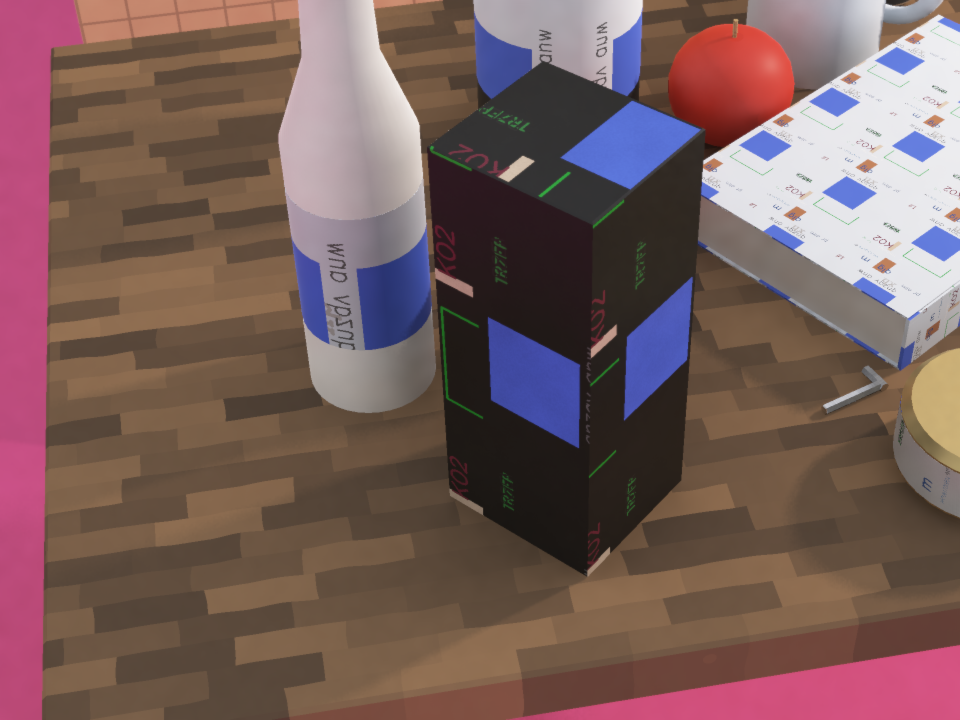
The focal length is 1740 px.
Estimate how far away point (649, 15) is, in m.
1.047
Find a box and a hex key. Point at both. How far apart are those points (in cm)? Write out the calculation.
Box: at (565, 308), depth ≈ 63.8 cm
Hex key: at (858, 393), depth ≈ 80.1 cm
Gap across the image ≈ 14.7 cm
Depth gap = 80.1 - 63.8 = 16.3 cm
Straight-line distance = √(gap across the image² + depth gap²) = √(14.7² + 16.3²) = 21.9 cm
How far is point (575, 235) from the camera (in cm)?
61.1
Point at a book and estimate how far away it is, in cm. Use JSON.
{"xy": [854, 198], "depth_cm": 86.0}
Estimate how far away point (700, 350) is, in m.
0.832
